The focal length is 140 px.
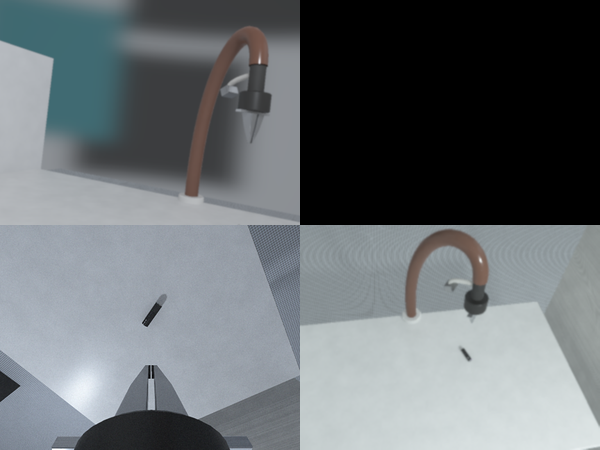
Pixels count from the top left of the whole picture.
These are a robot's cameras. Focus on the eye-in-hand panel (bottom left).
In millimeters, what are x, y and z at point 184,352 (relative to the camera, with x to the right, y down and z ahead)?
(100, 42, 402)

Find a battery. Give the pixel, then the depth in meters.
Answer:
[152, 314], 0.341 meters

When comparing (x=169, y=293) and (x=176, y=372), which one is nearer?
(x=169, y=293)

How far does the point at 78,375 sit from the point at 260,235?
4.852 feet

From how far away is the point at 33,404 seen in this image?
68.32 inches

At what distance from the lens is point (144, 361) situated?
16.44 inches

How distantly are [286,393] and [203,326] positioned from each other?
1.372 feet

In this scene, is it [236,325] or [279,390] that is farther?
[279,390]

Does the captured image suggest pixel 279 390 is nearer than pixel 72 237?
No

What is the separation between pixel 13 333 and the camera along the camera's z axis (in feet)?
1.272

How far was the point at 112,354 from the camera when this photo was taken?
0.410m

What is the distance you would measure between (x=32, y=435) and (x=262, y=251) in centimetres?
344.8

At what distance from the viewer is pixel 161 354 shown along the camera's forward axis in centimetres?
40.7

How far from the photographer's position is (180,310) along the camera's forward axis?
1.165 ft

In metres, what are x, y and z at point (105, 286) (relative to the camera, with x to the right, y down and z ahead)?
(-0.110, -0.125, 0.334)

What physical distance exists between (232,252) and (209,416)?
59.5cm

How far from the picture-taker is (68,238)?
0.297 metres

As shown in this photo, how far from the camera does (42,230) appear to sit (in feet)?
0.958
